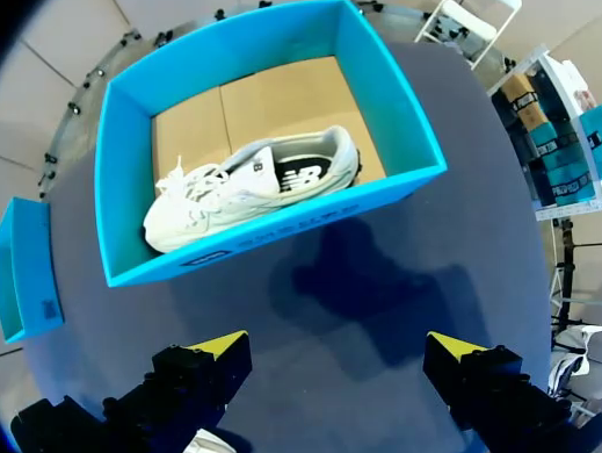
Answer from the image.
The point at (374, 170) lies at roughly 34.2 centimetres from the camera.
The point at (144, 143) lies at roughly 33.7 centimetres from the camera.
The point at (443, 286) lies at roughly 32.2 centimetres from the camera.
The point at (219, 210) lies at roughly 25.3 centimetres from the camera.
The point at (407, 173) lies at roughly 20.2 centimetres from the camera.
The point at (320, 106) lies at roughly 35.7 centimetres from the camera.
